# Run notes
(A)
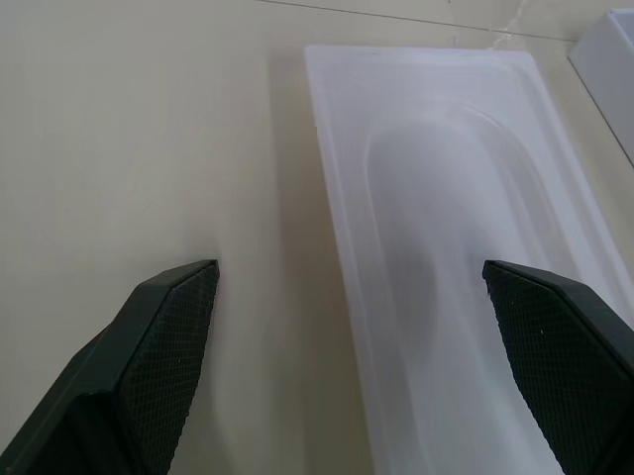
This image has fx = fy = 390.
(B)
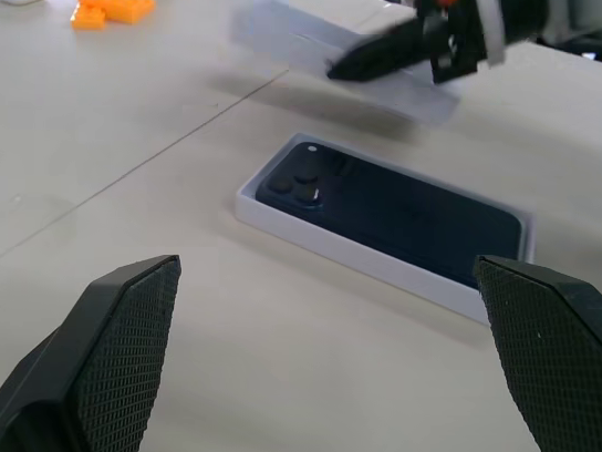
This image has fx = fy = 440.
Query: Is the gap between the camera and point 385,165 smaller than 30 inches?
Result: Yes
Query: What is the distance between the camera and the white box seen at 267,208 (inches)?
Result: 10.2 inches
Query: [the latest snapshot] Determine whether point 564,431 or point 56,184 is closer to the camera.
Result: Point 564,431
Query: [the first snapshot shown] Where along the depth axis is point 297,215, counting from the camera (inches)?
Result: 4.5 inches
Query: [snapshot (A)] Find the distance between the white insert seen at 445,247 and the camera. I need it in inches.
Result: 4.7 inches
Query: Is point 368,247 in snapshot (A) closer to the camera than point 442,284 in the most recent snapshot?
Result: Yes
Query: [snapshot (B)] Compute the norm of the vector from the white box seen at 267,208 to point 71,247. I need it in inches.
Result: 4.4 inches
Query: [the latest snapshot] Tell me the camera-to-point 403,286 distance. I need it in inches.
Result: 9.8 inches
